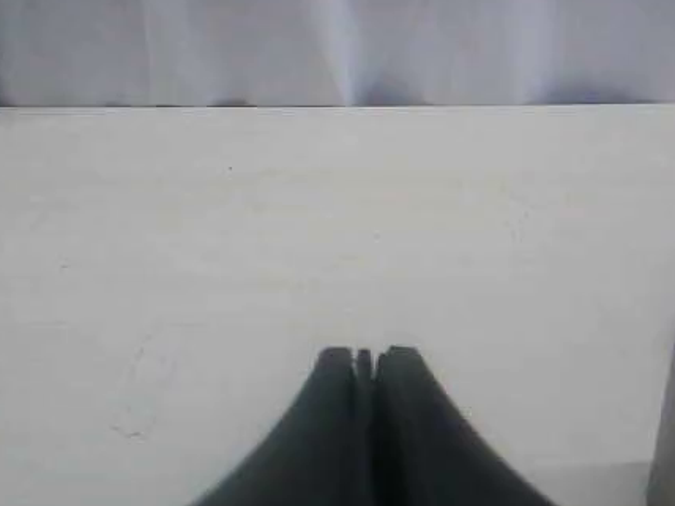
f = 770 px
In this picture, how far from the camera is the surface at [292, 314] in inches? No need to be exact. Answer in JSON.

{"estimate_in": 17}

In this picture, how far from the camera is the surface at [26, 413] in inches? No need to be exact. Answer in JSON.

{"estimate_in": 15}

In this picture, how far from the camera is the surface at [152, 264] in inches? No need to be exact. Answer in JSON.

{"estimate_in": 19}

In this picture, how far from the camera is the surface at [0, 62] in inches? No need to be exact. Answer in JSON.

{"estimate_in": 26}

In this picture, how far from the camera is the surface at [656, 142] in inches? No need to be exact. Answer in JSON.

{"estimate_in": 24}

In this picture, how far from the camera is the surface at [630, 199] in inches? No need to be exact. Answer in JSON.

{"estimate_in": 21}

